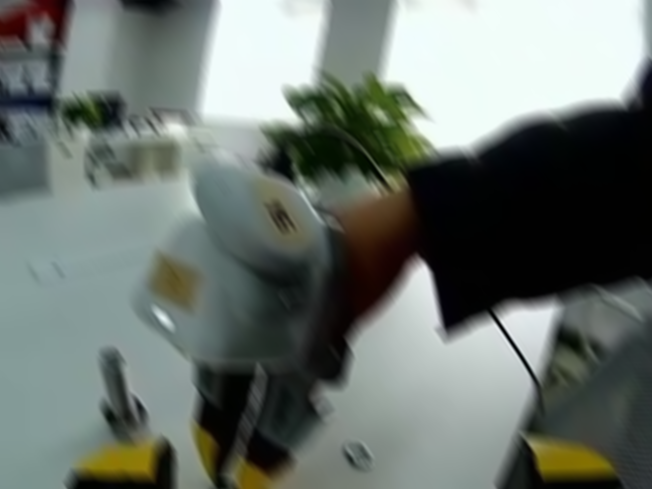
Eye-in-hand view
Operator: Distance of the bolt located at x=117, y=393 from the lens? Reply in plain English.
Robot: 0.7ft from the camera.
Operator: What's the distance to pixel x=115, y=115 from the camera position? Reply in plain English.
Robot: Depth: 10.0ft.
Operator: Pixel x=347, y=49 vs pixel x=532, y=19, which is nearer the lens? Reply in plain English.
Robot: Should be pixel x=532, y=19.
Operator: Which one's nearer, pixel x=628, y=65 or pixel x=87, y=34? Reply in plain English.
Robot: Pixel x=628, y=65 is nearer.
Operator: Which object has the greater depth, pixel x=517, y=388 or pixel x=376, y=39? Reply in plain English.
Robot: That's pixel x=376, y=39.
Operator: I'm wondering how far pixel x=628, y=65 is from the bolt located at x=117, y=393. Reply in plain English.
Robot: The distance is about 8.7ft.
